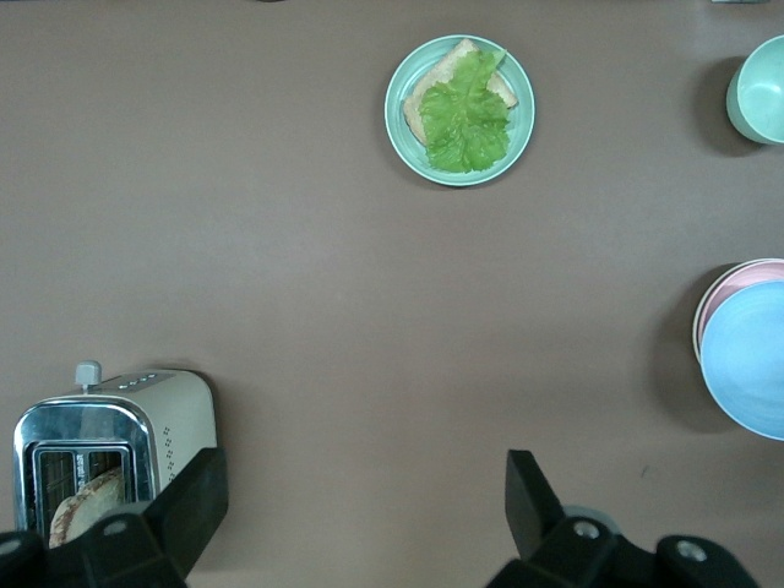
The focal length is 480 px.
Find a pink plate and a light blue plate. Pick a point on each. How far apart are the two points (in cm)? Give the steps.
Pink plate: pixel (757, 270), depth ≈ 63.5 cm
Light blue plate: pixel (744, 331), depth ≈ 63.9 cm
Gap in the image plane ≈ 8.4 cm
Depth gap = 63.9 − 63.5 = 0.4 cm
Straight-line distance = √(gap in the image plane² + depth gap²) = √(8.4² + 0.4²) = 8.4 cm
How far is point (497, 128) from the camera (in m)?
0.632
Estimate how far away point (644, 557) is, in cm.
10.2
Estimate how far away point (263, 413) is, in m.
0.664
